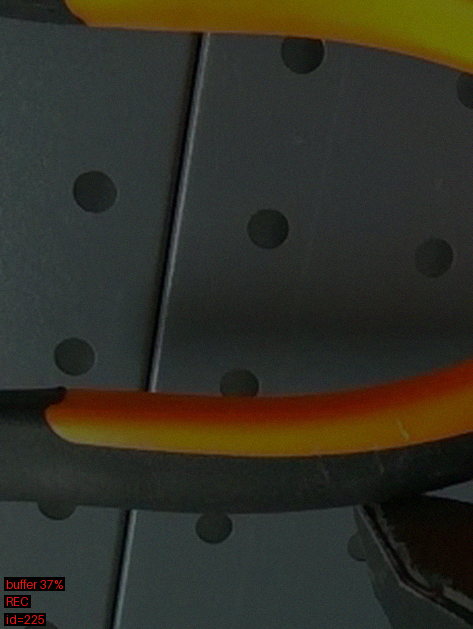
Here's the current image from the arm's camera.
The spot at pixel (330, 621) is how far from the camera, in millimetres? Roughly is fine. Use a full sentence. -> From the lens, the spot at pixel (330, 621) is about 137mm away.
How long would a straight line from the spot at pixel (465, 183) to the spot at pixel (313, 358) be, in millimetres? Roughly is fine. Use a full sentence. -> The distance from the spot at pixel (465, 183) to the spot at pixel (313, 358) is 35mm.
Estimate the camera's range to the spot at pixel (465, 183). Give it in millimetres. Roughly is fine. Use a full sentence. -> The camera sees the spot at pixel (465, 183) at a depth of 112mm.
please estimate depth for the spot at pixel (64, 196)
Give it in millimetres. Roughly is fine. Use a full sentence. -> In camera coordinates, the spot at pixel (64, 196) has a depth of 117mm.
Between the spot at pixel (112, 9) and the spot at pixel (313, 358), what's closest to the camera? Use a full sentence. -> Between the spot at pixel (313, 358) and the spot at pixel (112, 9), the nearer to the camera turns out to be the spot at pixel (112, 9).
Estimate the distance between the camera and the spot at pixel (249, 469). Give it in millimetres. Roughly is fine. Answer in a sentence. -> The distance from the camera to the spot at pixel (249, 469) comes out to 90mm.
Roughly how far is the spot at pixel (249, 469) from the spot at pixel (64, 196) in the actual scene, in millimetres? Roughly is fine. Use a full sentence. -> The estimated distance from the spot at pixel (64, 196) to the spot at pixel (249, 469) is 50mm.
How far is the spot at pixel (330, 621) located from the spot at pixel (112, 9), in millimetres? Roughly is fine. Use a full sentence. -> The distance of the spot at pixel (330, 621) from the spot at pixel (112, 9) is about 103mm.
